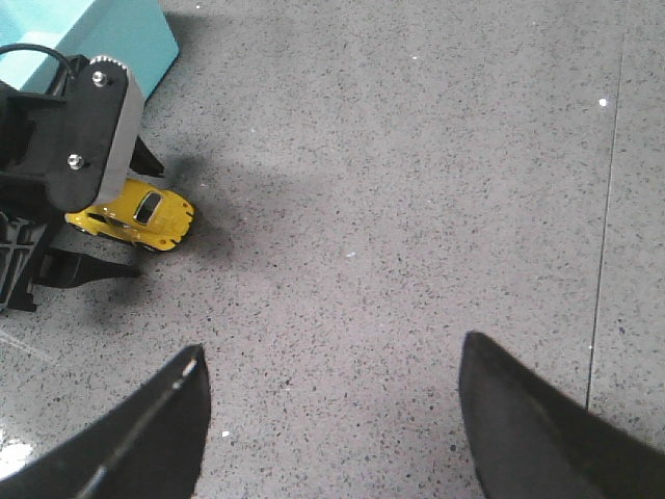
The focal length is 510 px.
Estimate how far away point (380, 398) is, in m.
0.300
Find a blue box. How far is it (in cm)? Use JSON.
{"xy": [126, 30], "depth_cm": 43.4}
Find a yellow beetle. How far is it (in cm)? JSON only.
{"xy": [149, 217], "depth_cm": 37.1}
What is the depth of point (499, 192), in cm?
35.1
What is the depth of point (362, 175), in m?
0.385
